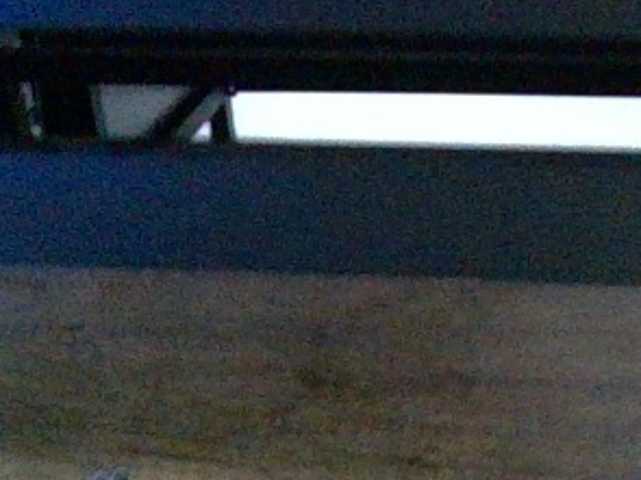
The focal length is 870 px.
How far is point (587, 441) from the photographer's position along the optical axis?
0.219 meters

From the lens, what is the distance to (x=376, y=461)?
235 millimetres

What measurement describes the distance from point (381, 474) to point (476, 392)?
39 mm

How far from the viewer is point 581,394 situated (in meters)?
0.214

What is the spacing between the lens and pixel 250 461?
24.3 centimetres

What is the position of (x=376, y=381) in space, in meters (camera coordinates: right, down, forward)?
(0.015, 0.037, 0.225)

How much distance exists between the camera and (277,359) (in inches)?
8.98

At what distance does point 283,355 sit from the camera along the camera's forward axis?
22.7cm

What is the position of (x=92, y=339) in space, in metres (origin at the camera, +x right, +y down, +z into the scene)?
(-0.061, 0.027, 0.237)

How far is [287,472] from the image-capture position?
24.2 centimetres

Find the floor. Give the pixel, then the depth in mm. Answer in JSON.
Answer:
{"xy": [429, 428], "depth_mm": 227}

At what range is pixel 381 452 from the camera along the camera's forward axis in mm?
234
